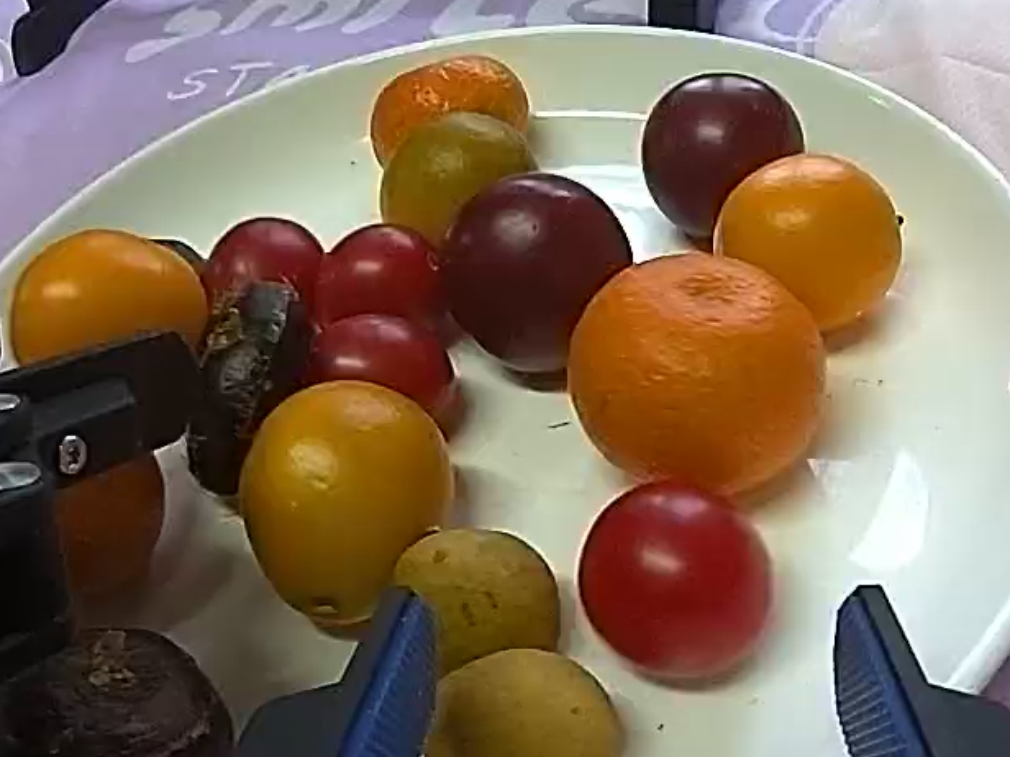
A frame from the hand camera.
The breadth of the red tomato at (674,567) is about 31 millimeters.
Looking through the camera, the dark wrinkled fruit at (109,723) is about 129 millimeters away.
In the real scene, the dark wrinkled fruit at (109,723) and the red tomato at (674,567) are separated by 89 millimeters, point to point.
